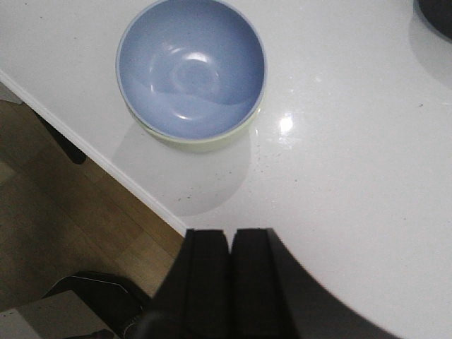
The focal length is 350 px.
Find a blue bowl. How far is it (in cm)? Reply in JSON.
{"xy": [191, 60], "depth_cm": 36.7}
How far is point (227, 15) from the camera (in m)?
0.326
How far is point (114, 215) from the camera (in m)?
1.100
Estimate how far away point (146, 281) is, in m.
1.012
